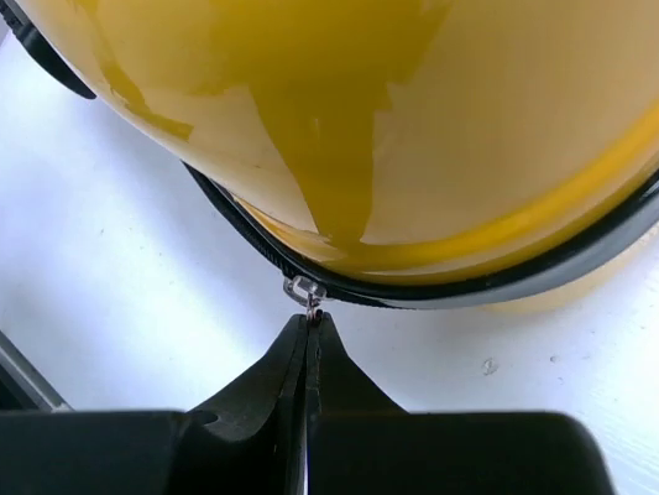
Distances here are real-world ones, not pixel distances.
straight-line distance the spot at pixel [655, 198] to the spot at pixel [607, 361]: 4 inches
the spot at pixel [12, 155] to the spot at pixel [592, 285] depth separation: 11 inches
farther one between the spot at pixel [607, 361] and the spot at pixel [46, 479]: The spot at pixel [607, 361]
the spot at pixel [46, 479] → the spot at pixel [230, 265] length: 11 inches
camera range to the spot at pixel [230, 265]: 12 inches
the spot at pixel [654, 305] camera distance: 8 inches
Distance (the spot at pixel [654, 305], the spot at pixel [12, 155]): 21 inches
